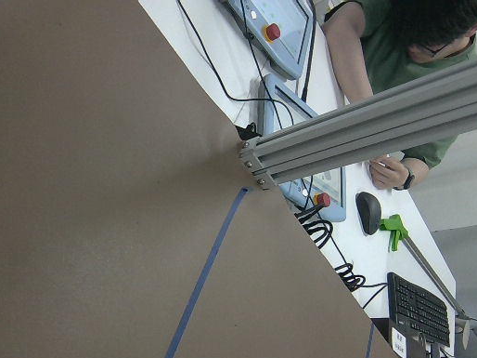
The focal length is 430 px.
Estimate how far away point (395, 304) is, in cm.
109.2
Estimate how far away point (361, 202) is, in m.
1.06
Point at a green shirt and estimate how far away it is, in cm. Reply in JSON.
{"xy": [391, 69], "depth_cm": 124.0}
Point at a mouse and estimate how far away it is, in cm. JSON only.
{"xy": [368, 205], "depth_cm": 105.4}
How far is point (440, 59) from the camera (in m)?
1.20
